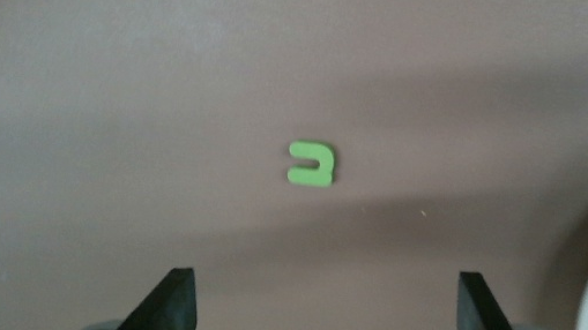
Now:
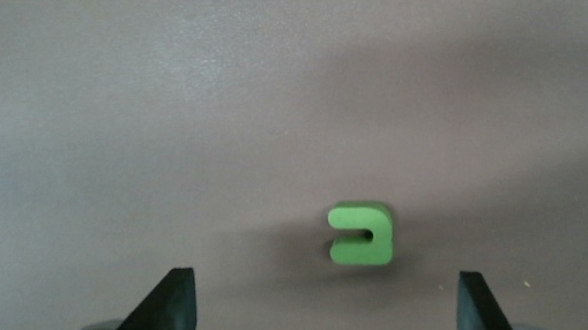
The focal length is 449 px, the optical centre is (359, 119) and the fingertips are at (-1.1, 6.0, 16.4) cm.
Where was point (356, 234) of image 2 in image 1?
[308, 163]
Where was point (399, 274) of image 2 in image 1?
[334, 195]
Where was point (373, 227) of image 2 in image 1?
[321, 159]
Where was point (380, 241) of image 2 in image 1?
[324, 170]
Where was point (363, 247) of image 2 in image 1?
[311, 173]
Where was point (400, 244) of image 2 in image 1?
[338, 173]
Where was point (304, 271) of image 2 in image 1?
[266, 187]
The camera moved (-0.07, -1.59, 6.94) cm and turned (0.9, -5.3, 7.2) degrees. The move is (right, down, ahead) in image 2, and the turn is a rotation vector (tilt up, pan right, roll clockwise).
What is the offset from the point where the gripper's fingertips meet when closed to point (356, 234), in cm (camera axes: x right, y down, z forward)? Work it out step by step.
Same point in image 1: (308, 163)
Lens distortion: small
Corrected for the turn = (308, 163) rotated by (-0.9, 5.3, -7.2) degrees = (356, 173)
Parallax in y = 173 − 234 = -61 px
Pixels from centre = 173 − 119 = 54 px
Depth = (focal length × move down − pixels from centre × move ahead) / parallax = (449 × (-1.59) − 54 × 6.94) / (-61) = (-713.91 − 374.76) / (-61) = -1088.67 / (-61) = 17.8 cm
Right of the camera = (x − centre x) × depth / focal length = (356 − 359) × 17.8 / 449 = -0.1 cm
Down from the camera = (y − centre y) × depth / focal length = (234 − 119) × 17.8 / 449 = 4.6 cm
Offset = (right, down, depth) − fingertips = (-0.1, 4.6, 17.8) − (-1.1, 6.0, 16.4) = (1.0, -1.4, 1.4) cm
Between the fingers? no
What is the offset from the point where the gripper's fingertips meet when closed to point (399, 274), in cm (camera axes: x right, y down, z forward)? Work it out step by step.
Same point in image 1: (334, 195)
Lens distortion: small
Corrected for the turn = (334, 195) rotated by (-0.9, 5.3, -7.2) degrees = (386, 202)
Parallax in y = 202 − 274 = -72 px
Pixels from centre = 202 − 119 = 83 px
Depth = (focal length × move down − pixels from centre × move ahead) / parallax = (449 × (-1.59) − 83 × 6.94) / (-72) = (-713.91 − 576.02) / (-72) = -1289.93 / (-72) = 17.9 cm
Right of the camera = (x − centre x) × depth / focal length = (399 − 359) × 17.9 / 449 = 1.6 cm
Down from the camera = (y − centre y) × depth / focal length = (274 − 119) × 17.9 / 449 = 6.2 cm
Offset = (right, down, depth) − fingertips = (1.6, 6.2, 17.9) − (-1.1, 6.0, 16.4) = (2.7, 0.2, 1.5) cm
Between the fingers? maybe
